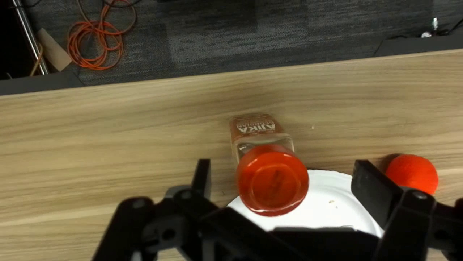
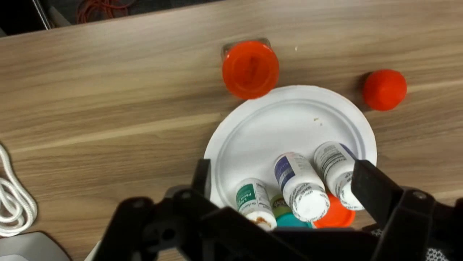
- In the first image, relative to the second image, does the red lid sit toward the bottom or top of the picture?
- bottom
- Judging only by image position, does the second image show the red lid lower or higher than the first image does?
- higher
